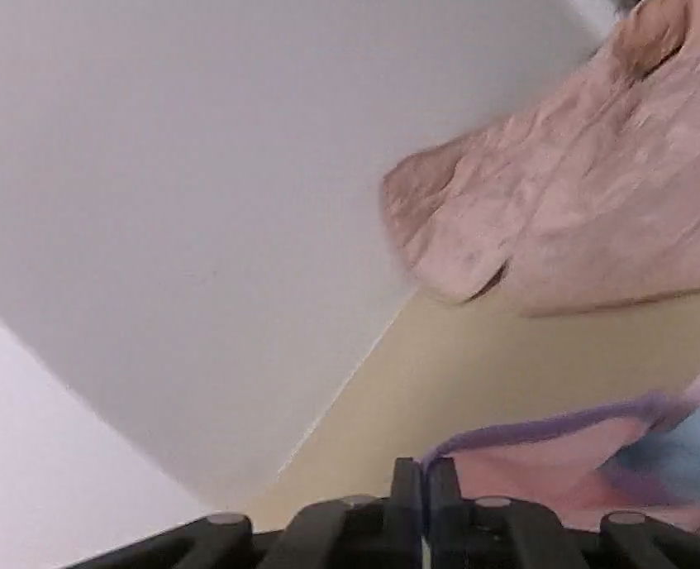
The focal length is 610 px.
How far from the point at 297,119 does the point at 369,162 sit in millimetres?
92

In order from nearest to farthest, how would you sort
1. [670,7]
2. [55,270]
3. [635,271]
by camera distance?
[635,271] < [55,270] < [670,7]

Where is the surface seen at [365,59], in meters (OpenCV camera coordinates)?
(0.014, -0.261, 0.683)

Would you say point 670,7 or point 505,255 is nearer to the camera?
point 505,255

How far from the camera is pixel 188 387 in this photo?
0.540 meters

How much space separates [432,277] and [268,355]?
0.587 ft

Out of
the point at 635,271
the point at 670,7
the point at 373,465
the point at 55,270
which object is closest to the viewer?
the point at 635,271

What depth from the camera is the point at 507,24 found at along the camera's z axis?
2.629 ft

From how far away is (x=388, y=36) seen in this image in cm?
70.3

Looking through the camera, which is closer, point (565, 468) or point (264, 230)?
point (565, 468)

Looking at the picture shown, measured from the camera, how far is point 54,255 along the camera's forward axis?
19.85 inches

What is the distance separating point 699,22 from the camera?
0.562 metres

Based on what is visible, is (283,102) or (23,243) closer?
(23,243)

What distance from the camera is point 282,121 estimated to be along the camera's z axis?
0.624 meters

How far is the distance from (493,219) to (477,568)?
535mm

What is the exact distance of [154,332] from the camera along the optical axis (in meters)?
0.535

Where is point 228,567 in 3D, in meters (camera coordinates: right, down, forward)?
(-0.018, 0.039, 0.078)

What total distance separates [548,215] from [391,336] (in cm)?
20.4

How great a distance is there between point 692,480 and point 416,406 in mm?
307

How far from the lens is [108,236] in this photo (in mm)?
529

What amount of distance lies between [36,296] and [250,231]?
212 millimetres

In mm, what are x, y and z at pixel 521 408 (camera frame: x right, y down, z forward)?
(100, 73, 347)

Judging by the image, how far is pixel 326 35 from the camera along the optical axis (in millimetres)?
664
